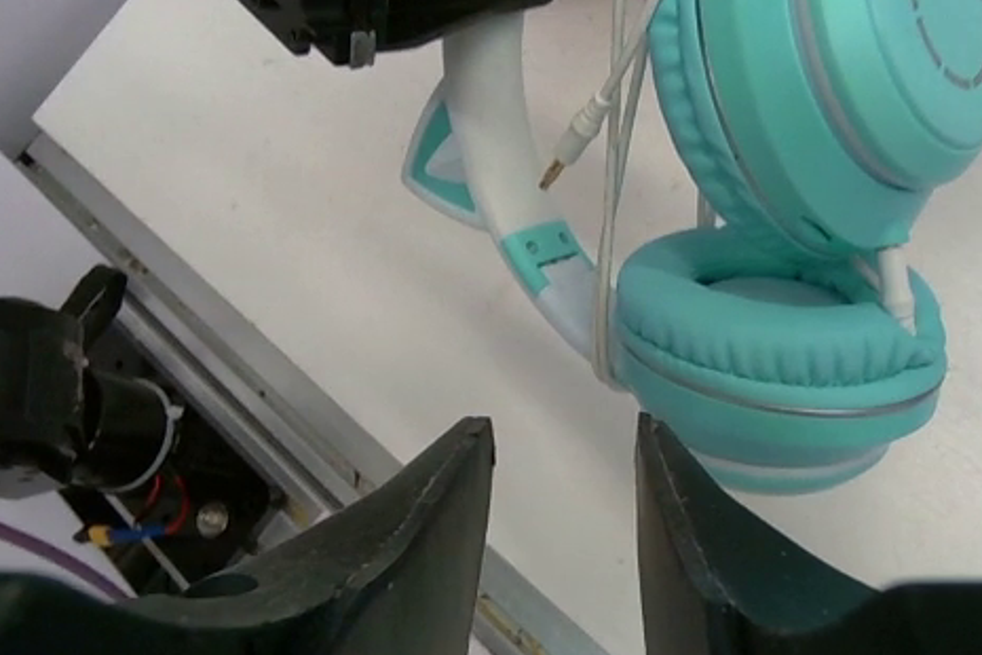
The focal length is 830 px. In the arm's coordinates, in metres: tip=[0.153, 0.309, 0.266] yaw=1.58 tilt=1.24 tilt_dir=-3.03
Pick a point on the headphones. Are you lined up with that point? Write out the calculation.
Headphones: pixel (828, 30)
Where the gripper would land if lowered vertically: (749, 558)
Error right in the picture ≈ 0.054 m
Error up in the picture ≈ 0.075 m
Picture right, in the arm's axes = (cos(yaw), sin(yaw)) = (cos(1.58), sin(1.58)) = (-0.009, 1.000)
Picture up, in the arm's axes = (-sin(yaw), cos(yaw)) = (-1.000, -0.009)
Move = error right · picture right + error up · picture up = 0.054 · (-0.009, 1.000) + 0.075 · (-1.000, -0.009) = (-0.075, 0.053) m
Target = tip + move = (0.153, 0.309) + (-0.075, 0.053) = (0.078, 0.362) m
Length of the move = √((-0.075)² + 0.053²) = 0.092 m
Lined up (within 0.02 m)? 0.092 ≥ 0.02, so no
